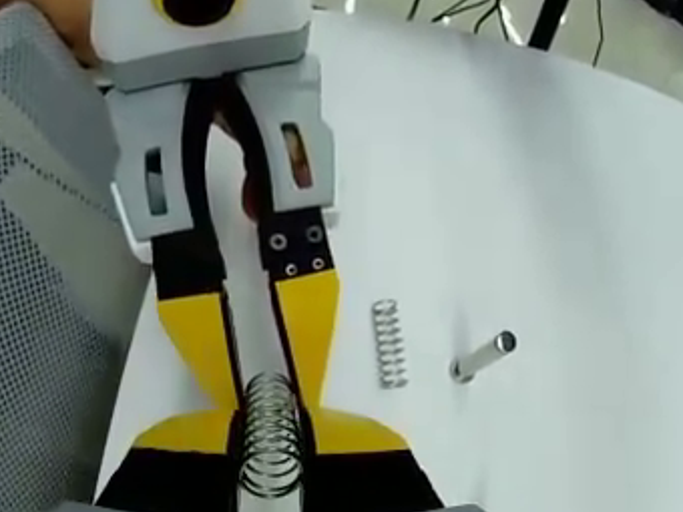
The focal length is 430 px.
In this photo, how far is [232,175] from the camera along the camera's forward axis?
29.9cm

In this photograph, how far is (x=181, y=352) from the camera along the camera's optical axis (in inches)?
4.94

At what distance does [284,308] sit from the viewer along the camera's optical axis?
133 millimetres

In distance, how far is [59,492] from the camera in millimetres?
186

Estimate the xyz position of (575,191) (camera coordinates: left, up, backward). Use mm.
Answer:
(-212, 52, -336)

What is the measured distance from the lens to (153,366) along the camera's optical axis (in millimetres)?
224

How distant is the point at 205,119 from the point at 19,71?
0.12 meters

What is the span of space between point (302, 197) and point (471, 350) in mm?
165

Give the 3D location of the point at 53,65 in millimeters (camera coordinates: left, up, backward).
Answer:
(153, 105, -175)

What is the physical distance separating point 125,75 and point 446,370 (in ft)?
0.74

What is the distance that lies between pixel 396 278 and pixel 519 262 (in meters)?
0.10

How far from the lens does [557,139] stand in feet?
1.21

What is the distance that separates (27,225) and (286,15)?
174 millimetres

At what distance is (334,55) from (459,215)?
0.681 ft

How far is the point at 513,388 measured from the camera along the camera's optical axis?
243 mm

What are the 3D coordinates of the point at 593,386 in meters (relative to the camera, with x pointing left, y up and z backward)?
(-0.179, -0.091, -0.248)

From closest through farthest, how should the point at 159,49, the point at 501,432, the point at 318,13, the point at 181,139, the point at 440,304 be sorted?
the point at 159,49
the point at 181,139
the point at 501,432
the point at 440,304
the point at 318,13

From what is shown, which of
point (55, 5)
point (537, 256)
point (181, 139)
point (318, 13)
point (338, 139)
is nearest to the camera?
point (181, 139)

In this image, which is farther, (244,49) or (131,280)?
(131,280)

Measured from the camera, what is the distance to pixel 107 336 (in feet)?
0.81

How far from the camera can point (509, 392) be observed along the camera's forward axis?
0.24 meters

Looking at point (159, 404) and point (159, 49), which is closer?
point (159, 49)

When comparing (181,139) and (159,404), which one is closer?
(181,139)
